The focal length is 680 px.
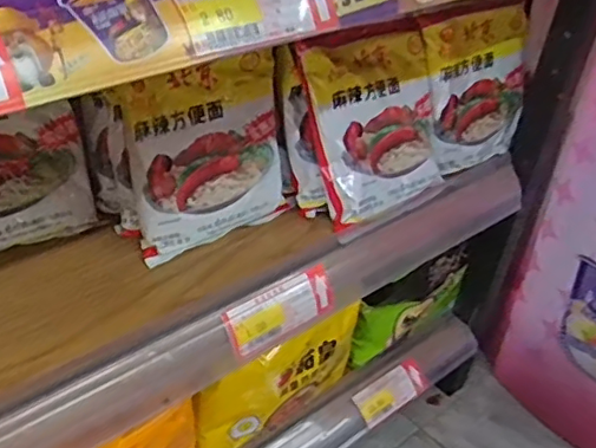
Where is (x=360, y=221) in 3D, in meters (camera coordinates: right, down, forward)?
(0.051, -0.002, 0.565)

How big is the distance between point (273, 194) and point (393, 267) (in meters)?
0.138

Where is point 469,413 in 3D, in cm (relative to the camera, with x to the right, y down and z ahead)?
(21.9, 24.4, 89.2)

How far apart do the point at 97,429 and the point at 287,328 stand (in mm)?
153

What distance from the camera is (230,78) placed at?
0.522 meters

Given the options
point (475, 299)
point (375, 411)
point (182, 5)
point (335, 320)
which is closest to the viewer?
point (182, 5)

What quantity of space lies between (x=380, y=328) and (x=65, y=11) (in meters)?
0.504

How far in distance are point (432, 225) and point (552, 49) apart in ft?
0.642

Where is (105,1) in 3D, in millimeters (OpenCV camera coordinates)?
(-83, -96, 288)

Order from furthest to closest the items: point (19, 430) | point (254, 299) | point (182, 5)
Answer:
1. point (254, 299)
2. point (19, 430)
3. point (182, 5)

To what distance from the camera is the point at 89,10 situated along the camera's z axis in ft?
0.927

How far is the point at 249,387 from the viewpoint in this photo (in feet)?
1.881

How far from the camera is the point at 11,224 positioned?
48.8 centimetres

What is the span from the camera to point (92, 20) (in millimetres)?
281

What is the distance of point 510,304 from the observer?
87.2 cm

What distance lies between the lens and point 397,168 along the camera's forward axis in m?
0.590

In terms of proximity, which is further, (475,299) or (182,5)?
(475,299)

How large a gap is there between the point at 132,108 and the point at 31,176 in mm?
100

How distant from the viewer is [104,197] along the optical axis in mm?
537

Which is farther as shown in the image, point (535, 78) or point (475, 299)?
point (475, 299)

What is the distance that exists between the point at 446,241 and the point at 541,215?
170 mm

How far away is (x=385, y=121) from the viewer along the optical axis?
57.9 cm
